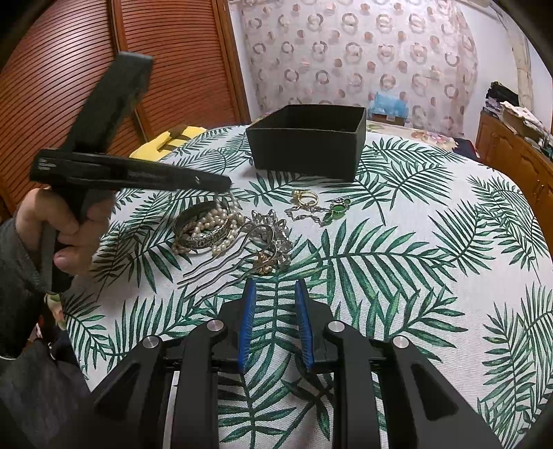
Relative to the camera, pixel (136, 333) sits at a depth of 12.8 cm.
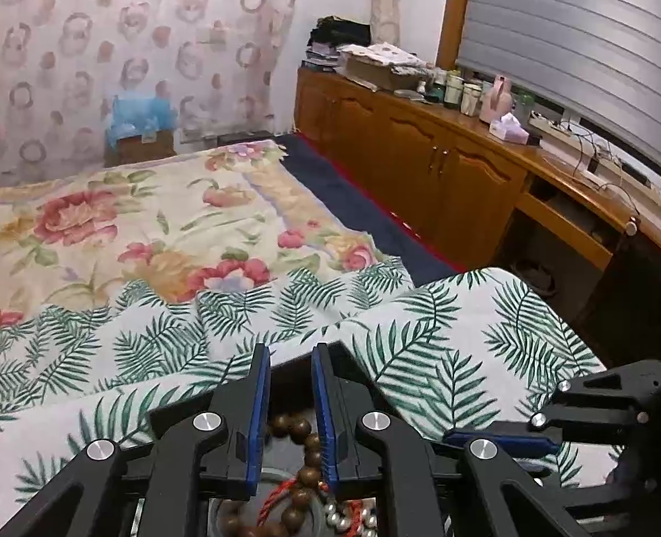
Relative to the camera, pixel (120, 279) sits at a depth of 64.2 cm.
